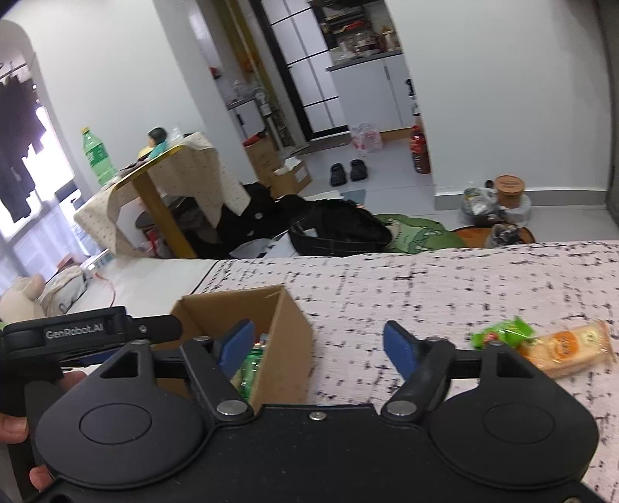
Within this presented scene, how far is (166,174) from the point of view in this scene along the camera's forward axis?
1.208 m

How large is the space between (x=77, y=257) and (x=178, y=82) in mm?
2002

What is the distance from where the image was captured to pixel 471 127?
1.014m

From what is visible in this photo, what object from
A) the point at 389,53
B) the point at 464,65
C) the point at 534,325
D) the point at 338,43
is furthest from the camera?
the point at 338,43

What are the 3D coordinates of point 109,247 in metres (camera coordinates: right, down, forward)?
(-0.650, -0.023, 0.728)

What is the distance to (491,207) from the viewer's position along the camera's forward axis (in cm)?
100.6

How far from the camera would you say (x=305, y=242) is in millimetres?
1062

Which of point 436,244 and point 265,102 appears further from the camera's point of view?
point 265,102

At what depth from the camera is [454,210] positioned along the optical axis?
1.244m

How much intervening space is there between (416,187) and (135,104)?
1752mm

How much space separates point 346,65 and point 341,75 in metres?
0.102

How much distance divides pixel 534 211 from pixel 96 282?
1.821 meters

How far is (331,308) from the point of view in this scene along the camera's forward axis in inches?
15.19

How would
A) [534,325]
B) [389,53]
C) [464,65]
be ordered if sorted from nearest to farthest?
1. [534,325]
2. [464,65]
3. [389,53]

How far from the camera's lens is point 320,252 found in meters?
1.051

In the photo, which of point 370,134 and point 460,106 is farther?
point 370,134

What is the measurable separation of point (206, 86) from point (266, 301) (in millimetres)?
1694

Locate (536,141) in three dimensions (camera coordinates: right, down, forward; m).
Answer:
(0.930, -0.483, 0.896)

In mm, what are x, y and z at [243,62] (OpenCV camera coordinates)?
(-842, -2161, 2642)

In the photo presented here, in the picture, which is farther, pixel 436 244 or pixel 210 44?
pixel 210 44

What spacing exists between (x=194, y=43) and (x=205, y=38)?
1.433m

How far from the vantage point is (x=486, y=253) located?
0.336 metres

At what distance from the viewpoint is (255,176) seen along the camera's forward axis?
1.875m
